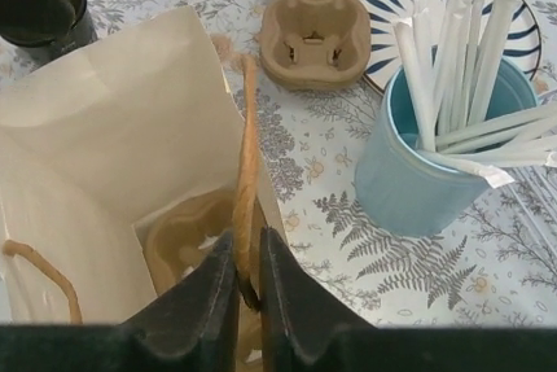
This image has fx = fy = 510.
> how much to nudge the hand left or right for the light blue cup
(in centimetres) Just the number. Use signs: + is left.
-12.1
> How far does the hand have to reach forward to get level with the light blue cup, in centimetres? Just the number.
15.7
